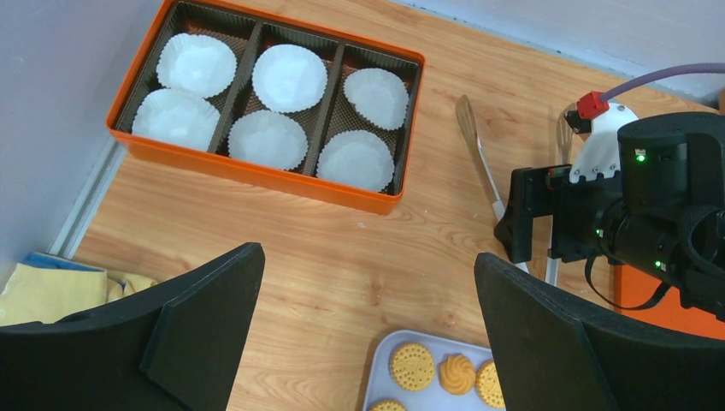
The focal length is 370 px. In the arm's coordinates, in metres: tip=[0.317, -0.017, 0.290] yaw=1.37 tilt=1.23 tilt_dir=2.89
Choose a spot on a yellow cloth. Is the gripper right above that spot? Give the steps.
Yellow cloth: at (51, 292)
Going straight down, the gripper lands at: (332, 312)
Gap right in the image ≈ -0.262 m
Gap up in the image ≈ 0.006 m
Image right, in the arm's axes = (cos(yaw), sin(yaw)) = (cos(1.37), sin(1.37)) = (0.199, 0.980)
Image up, in the arm's axes = (-sin(yaw), cos(yaw)) = (-0.980, 0.199)
Move = gap right · image right + gap up · image up = -0.262 · (0.199, 0.980) + 0.006 · (-0.980, 0.199) = (-0.058, -0.256) m
Goal = tip + move = (0.317, -0.017) + (-0.058, -0.256) = (0.259, -0.273) m
Length of the move = √((-0.058)² + (-0.256)²) = 0.262 m
Lined up (within 0.02 m)? 0.262 ≥ 0.02, so no
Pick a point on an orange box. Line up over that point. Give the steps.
Orange box: at (256, 171)
Going straight down, the gripper lands at: (332, 312)
Gap right in the image ≈ -0.089 m
Gap up in the image ≈ 0.137 m
Image right, in the arm's axes = (cos(yaw), sin(yaw)) = (cos(1.37), sin(1.37)) = (0.199, 0.980)
Image up, in the arm's axes = (-sin(yaw), cos(yaw)) = (-0.980, 0.199)
Move = gap right · image right + gap up · image up = -0.089 · (0.199, 0.980) + 0.137 · (-0.980, 0.199) = (-0.152, -0.060) m
Goal = tip + move = (0.317, -0.017) + (-0.152, -0.060) = (0.165, -0.077) m
Length of the move = √((-0.152)² + (-0.060)²) = 0.163 m
Lined up already (within 0.02 m)? 0.163 ≥ 0.02, so no
